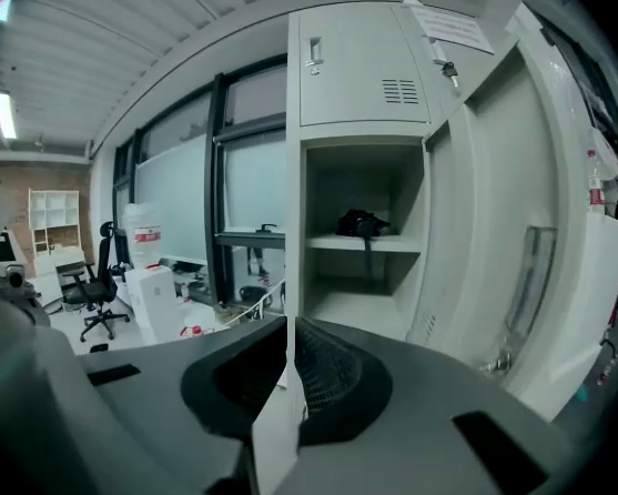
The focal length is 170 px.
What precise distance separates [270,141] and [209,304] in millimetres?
1558

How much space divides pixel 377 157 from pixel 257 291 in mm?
1314

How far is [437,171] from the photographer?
9.23 inches

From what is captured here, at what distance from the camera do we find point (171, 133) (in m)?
1.301

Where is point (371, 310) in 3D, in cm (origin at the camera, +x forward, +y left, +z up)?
(47.5, -18.6, -18.7)

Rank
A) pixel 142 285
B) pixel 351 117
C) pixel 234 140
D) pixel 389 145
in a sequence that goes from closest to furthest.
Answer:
pixel 351 117 → pixel 389 145 → pixel 142 285 → pixel 234 140

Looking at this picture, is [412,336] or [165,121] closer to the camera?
[412,336]

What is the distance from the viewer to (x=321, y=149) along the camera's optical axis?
0.340 metres

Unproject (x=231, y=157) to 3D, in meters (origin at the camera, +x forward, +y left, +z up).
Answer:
(1.157, 0.619, 0.732)

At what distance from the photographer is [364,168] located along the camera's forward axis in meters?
0.586

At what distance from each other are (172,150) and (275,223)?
1.529m

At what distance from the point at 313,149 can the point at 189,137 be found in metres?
1.741

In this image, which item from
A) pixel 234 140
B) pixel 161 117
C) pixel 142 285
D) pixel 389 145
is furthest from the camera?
pixel 161 117

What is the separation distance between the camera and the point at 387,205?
2.168ft

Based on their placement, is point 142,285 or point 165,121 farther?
point 165,121

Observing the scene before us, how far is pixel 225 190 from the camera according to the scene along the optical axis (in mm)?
1228

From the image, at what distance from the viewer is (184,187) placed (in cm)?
131.9

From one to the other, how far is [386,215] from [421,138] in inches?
17.07

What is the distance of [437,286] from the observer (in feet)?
0.775

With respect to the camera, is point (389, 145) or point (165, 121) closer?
point (389, 145)

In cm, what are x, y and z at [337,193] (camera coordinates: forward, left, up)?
(70.1, -12.7, 23.2)

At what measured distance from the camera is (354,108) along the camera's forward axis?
0.267m

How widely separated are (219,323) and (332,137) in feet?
4.687
